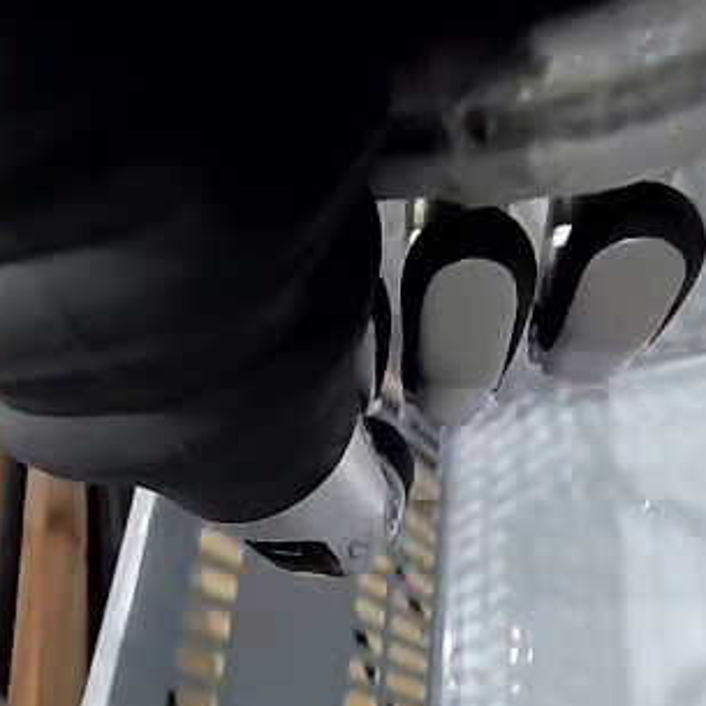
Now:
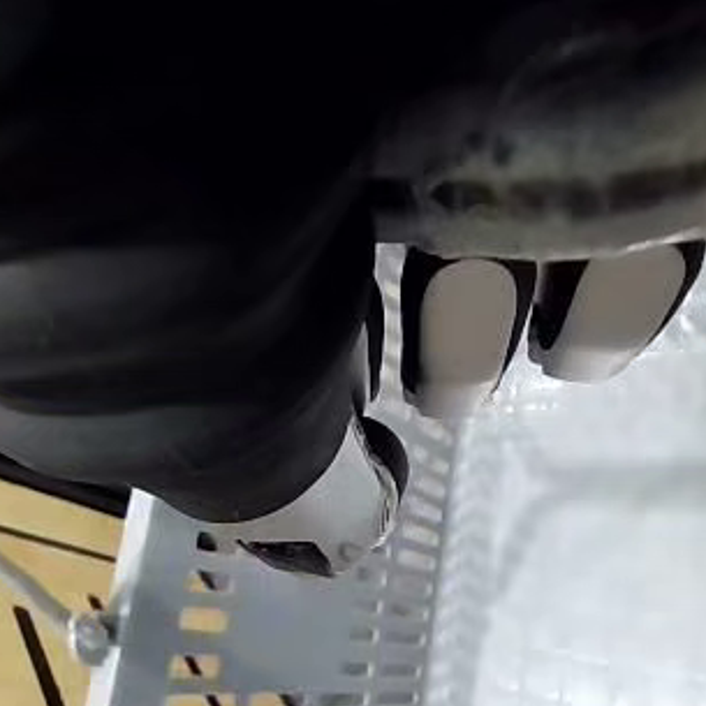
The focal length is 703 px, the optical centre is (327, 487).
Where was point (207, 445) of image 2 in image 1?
on the gripper
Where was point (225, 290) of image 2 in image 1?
on the gripper
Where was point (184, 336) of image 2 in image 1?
on the gripper
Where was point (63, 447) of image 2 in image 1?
on the gripper
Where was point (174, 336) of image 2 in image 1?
on the gripper
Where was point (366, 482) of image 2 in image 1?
on the gripper
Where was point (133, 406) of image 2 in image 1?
on the gripper
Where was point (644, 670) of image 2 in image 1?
out of view
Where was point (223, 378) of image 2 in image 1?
on the gripper
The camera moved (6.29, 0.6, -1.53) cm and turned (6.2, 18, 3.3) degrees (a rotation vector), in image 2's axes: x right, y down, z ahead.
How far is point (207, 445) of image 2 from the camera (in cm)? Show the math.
Match in image 1: it moves with the camera, so can't triangulate
Estimated depth ≈ 7.3 cm
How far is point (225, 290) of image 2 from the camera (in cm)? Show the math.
Match in image 1: it moves with the camera, so can't triangulate
Estimated depth ≈ 5.8 cm
